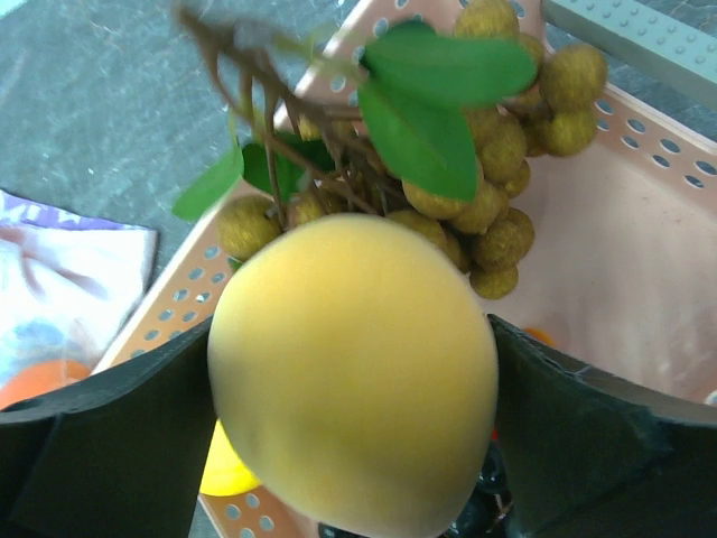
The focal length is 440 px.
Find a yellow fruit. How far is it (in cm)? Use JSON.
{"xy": [354, 374], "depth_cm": 10.0}
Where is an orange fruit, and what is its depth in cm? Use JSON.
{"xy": [48, 376], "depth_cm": 31.9}
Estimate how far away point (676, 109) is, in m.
0.200
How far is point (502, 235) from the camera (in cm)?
16.8
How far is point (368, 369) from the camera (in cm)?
10.0
